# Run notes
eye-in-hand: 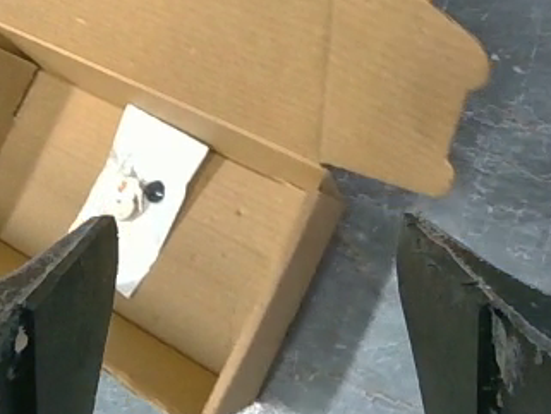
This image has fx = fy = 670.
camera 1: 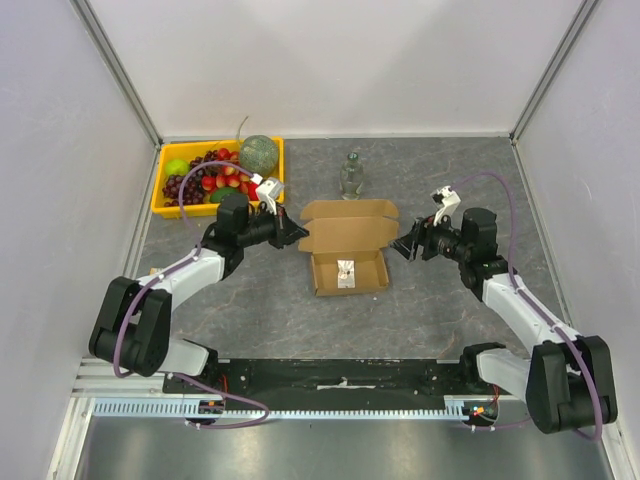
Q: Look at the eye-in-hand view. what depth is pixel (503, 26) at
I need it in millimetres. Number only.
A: 268
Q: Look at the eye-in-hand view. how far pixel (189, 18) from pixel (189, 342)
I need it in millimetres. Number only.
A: 151
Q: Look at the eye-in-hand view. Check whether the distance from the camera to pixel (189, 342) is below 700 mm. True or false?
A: True
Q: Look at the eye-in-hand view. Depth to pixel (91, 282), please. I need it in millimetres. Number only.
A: 128
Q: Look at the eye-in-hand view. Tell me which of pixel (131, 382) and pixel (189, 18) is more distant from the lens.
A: pixel (131, 382)
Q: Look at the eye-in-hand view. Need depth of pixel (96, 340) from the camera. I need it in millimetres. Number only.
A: 132
